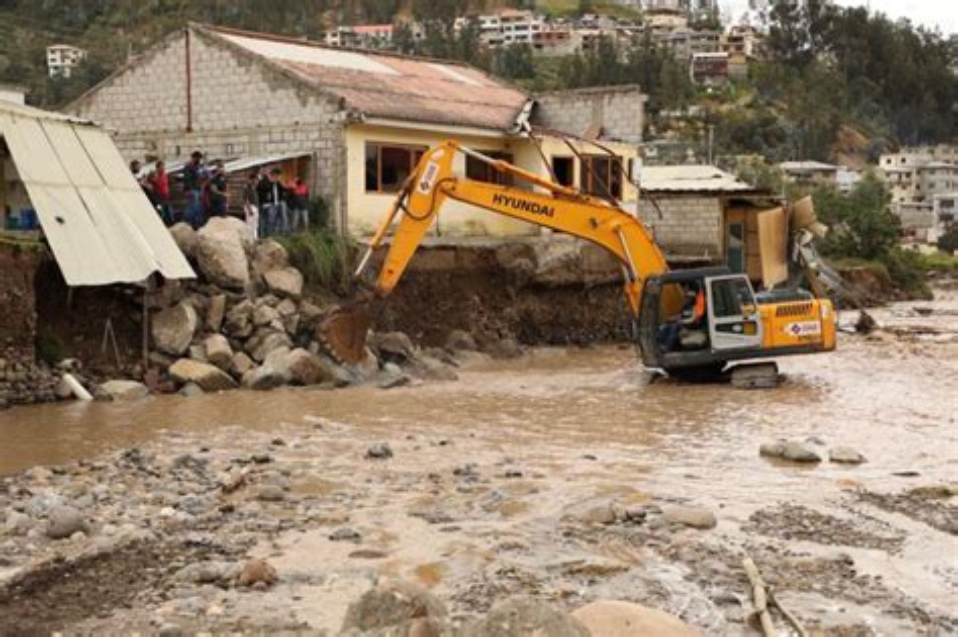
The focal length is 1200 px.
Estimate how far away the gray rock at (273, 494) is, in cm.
1086.7
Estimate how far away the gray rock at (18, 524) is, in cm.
938.3
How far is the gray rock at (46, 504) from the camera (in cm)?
995.3
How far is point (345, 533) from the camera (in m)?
9.60
